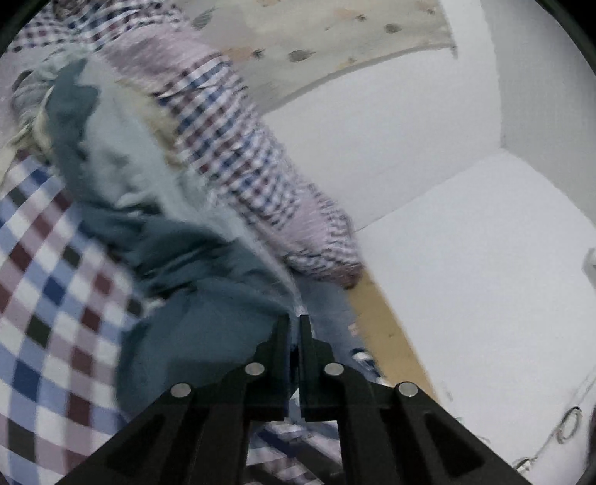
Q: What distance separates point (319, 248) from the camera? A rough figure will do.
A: roughly 1055 millimetres
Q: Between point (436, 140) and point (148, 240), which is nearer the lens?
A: point (148, 240)
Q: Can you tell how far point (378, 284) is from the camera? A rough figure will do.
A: roughly 1432 millimetres
